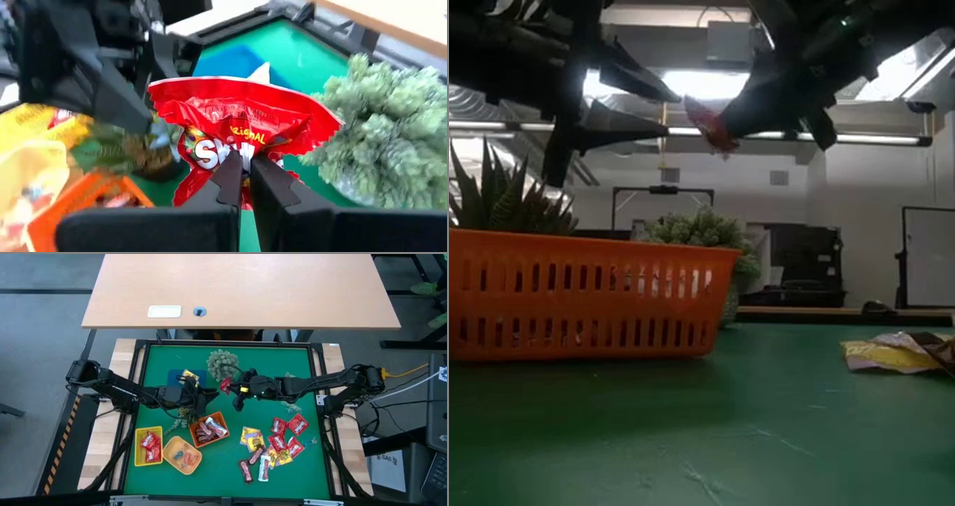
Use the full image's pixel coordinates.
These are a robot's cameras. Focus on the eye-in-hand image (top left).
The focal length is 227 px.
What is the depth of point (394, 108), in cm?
17.9
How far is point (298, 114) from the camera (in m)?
0.09
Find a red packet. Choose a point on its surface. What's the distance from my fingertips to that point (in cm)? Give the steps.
Where the fingertips would meet: at (244, 163), depth ~ 10.9 cm
Red packet: at (240, 133), depth ~ 9.4 cm
Forward = object depth - fingertip depth = 9.4 - 10.9 = -1.5 cm
Right of the fingertips ~ -0.3 cm
Down from the fingertips ~ -1.5 cm
Total distance = sqrt(forward**2 + right**2 + down**2) = sqrt((-1.5)**2 + (-0.3)**2 + (-1.5)**2) = 2.1 cm
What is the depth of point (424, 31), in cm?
42.1
